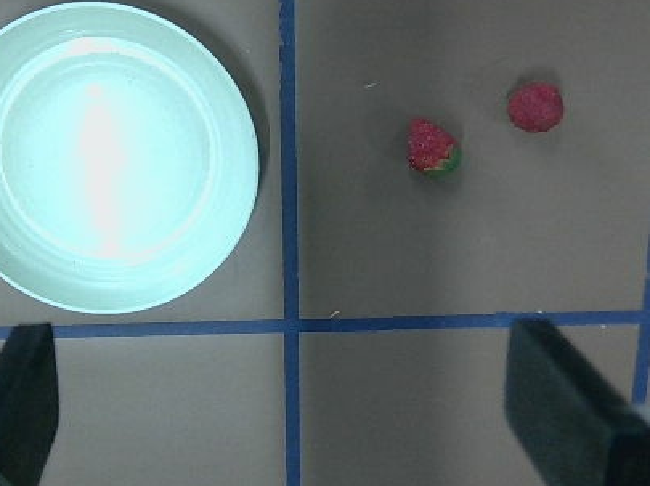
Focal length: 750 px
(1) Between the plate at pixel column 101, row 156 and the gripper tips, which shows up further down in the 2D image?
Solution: the gripper tips
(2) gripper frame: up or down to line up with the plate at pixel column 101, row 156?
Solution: down
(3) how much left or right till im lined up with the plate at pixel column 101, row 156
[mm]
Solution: left 98 millimetres
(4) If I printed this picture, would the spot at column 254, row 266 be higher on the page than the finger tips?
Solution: yes
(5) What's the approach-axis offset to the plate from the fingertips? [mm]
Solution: 317 millimetres
